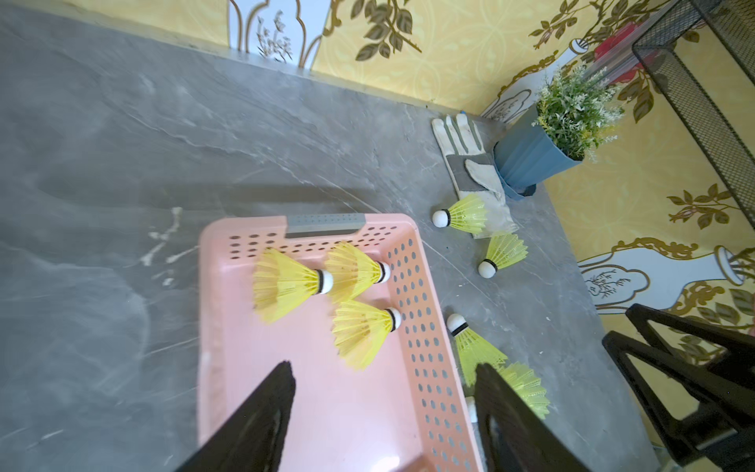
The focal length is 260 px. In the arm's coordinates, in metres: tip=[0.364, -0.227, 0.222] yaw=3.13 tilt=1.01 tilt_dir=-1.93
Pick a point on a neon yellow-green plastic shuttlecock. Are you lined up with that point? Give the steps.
Neon yellow-green plastic shuttlecock: pixel (363, 323)
Spot straight below the gripper: (279, 370)
Gap right in the picture ≈ 0.076 m
Gap up in the picture ≈ 0.042 m
Picture right, in the arm's axes = (cos(yaw), sin(yaw)) = (cos(3.13), sin(3.13)) = (-1.000, 0.012)
Picture up, in the arm's axes = (-sin(yaw), cos(yaw)) = (-0.012, -1.000)
Move = gap right * picture right + gap up * picture up = 0.076 * (-1.000, 0.012) + 0.042 * (-0.012, -1.000) = (-0.077, -0.041) m
Goal = tip + move = (0.364, -0.227) + (-0.077, -0.041) = (0.287, -0.268) m
Distance to move = sqrt((-0.077)^2 + (-0.041)^2) = 0.087 m
Lined up (within 0.02 m)? 0.087 >= 0.02, so no
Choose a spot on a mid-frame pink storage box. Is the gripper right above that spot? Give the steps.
Mid-frame pink storage box: pixel (378, 418)
Spot straight below the gripper: (279, 370)
Gap right in the picture ≈ 0.112 m
Gap up in the picture ≈ -0.046 m
Picture right, in the arm's axes = (cos(yaw), sin(yaw)) = (cos(3.13), sin(3.13)) = (-1.000, 0.012)
Picture up, in the arm's axes = (-sin(yaw), cos(yaw)) = (-0.012, -1.000)
Move = gap right * picture right + gap up * picture up = 0.112 * (-1.000, 0.012) + (-0.046) * (-0.012, -1.000) = (-0.111, 0.047) m
Goal = tip + move = (0.364, -0.227) + (-0.111, 0.047) = (0.253, -0.180) m
Distance to move = sqrt((-0.111)^2 + 0.047^2) = 0.121 m
Lined up (within 0.02 m)? 0.121 >= 0.02, so no
